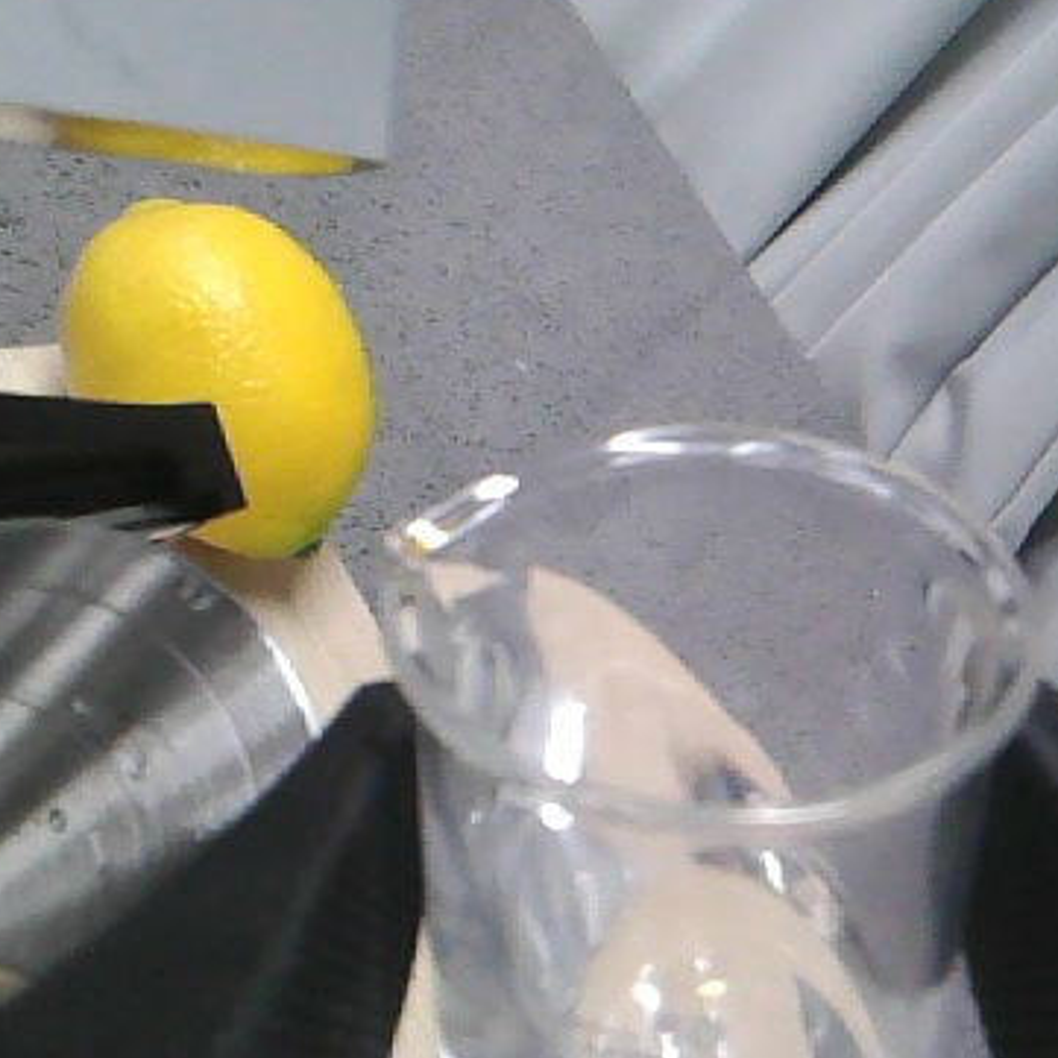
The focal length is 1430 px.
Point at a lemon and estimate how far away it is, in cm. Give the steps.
Pixel: (191, 300)
Edges: (106, 225), (344, 496)
Size in pixels = √((344 - 106)² + (496 - 225)²) = 361 px
Real size ≈ 8.1 cm
Depth = focal length × real size / size in pixels = 1430 × 8.1 / 361 = 32.1 cm
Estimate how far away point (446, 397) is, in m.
0.480
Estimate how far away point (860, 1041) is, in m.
0.113
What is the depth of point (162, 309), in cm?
31.0
